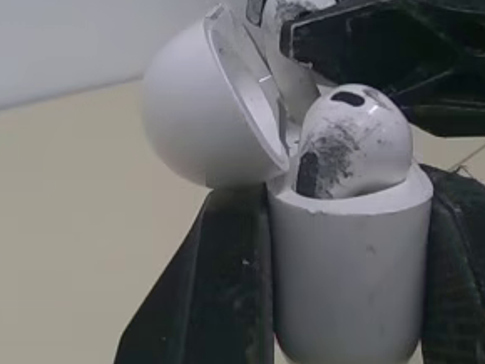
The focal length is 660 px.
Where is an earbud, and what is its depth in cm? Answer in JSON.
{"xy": [355, 149], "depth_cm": 7.7}
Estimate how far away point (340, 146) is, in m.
0.077
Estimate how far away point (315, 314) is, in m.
0.079
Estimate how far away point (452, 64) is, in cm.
9.3
